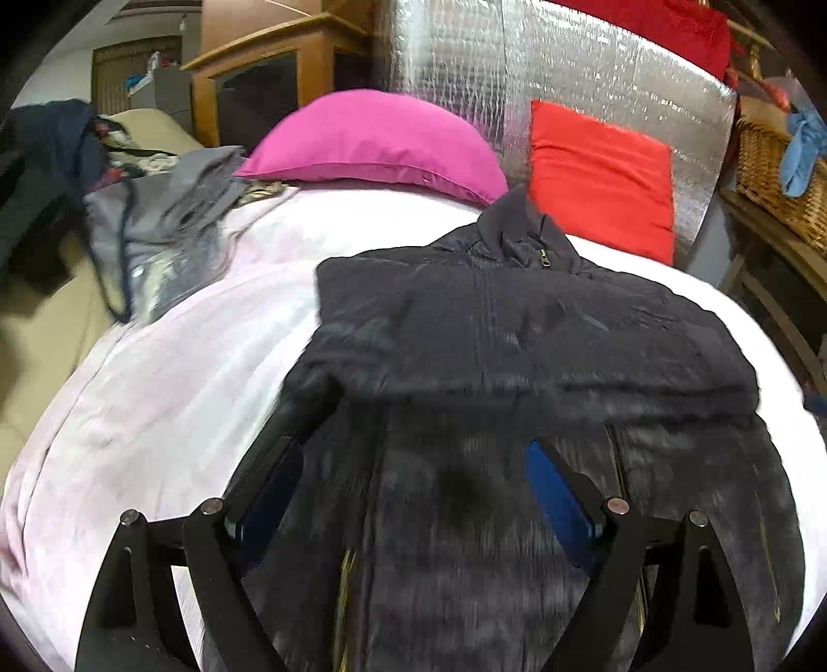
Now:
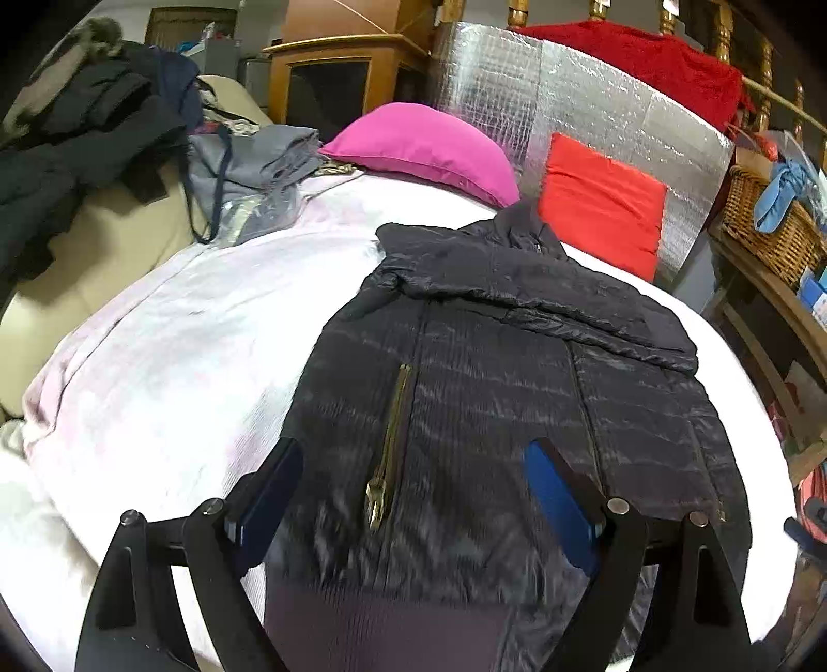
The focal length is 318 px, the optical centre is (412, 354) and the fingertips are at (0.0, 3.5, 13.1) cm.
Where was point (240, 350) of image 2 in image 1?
[155, 497]
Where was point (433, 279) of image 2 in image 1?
[388, 371]
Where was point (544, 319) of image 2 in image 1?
[575, 400]
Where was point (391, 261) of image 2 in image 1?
[320, 344]
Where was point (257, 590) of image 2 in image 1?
out of view
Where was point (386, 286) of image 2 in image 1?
[314, 393]
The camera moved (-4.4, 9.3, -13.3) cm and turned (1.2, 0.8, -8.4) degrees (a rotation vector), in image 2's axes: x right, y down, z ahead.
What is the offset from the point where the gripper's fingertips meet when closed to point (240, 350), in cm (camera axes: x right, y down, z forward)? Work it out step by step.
In image 1: (155, 497)
Lens distortion: too large to triangulate
Depth by eye ≈ 27.6 cm
Right of the camera ≈ -16.7 cm
Down from the camera ≈ -0.4 cm
Offset = (right, down, depth) - fingertips = (-16.7, -0.4, 27.6) - (0.0, 3.5, 13.1) = (-16.7, -3.9, 14.5) cm
Between the fingers? no
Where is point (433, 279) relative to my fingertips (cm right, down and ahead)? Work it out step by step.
In image 1: (388, 371)
Lens distortion: small
Corrected for the turn = (388, 371) rotated by (-1.2, -0.8, 8.4) degrees = (381, 374)
Parallax in y = 374 - 279 = 95 px
Pixels from centre = 374 - 354 = 20 px
Depth = (focal length * move down - pixels from centre * move ahead) / parallax = (318 * 9.3 - 20 * (-13.3)) / 95 = (2957.4 - (-266)) / 95 = 3223.4 / 95 = 33.9 cm
Right of the camera ≈ 2.3 cm
Down from the camera ≈ -8.2 cm
Offset = (right, down, depth) - fingertips = (2.3, -8.2, 33.9) - (0.0, 3.5, 13.1) = (2.3, -11.7, 20.8) cm
Between the fingers? no
